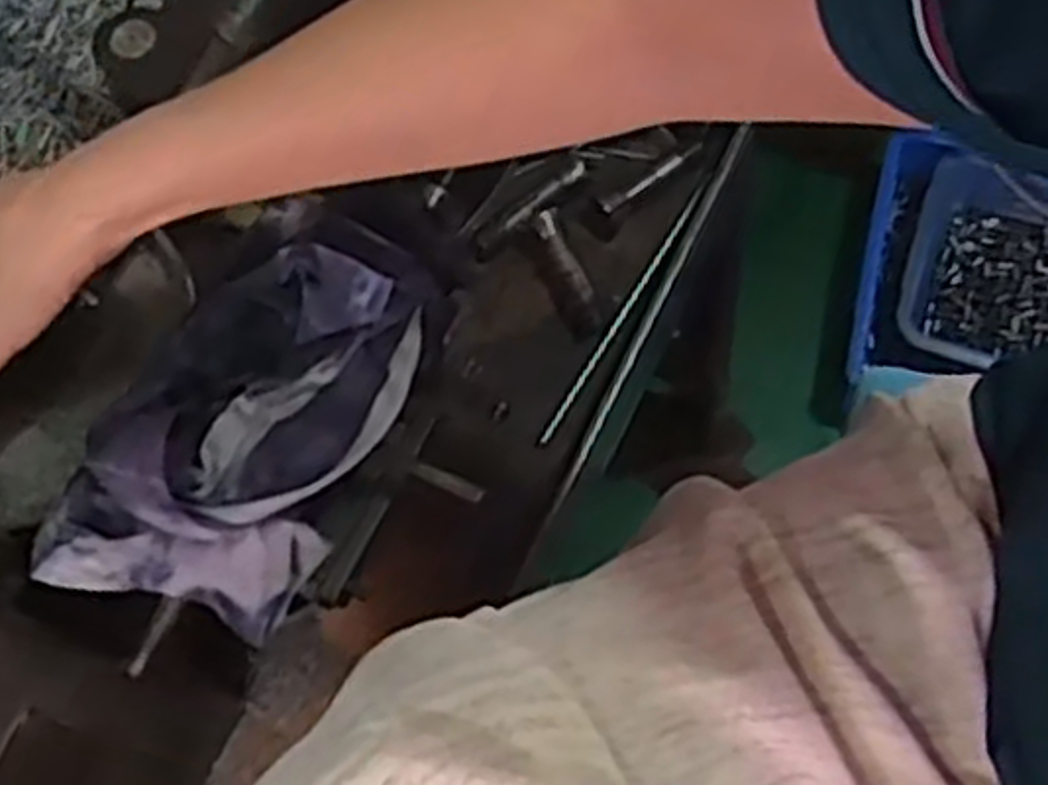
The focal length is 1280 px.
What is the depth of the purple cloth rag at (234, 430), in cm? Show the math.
Edge pixels: (357, 224), (154, 596)
Physical size ≈ 15.4 cm
Apparent size = √((357 − 154)² + (596 − 224)²) = 424 px
Distance from the camera = focal length × physical size ÷ apparent size = 1280 × 15.4 ÷ 424 = 46.5 cm
